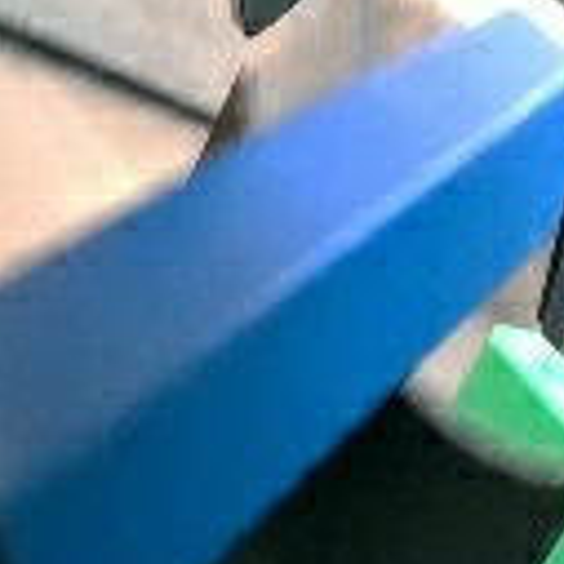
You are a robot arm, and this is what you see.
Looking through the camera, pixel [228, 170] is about 12.4 cm away.
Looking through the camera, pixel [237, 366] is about 10.6 cm away.
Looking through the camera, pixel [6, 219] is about 23.1 cm away.
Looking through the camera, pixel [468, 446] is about 15.2 cm away.
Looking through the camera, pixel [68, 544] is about 9.4 cm away.
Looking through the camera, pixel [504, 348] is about 29.4 cm away.
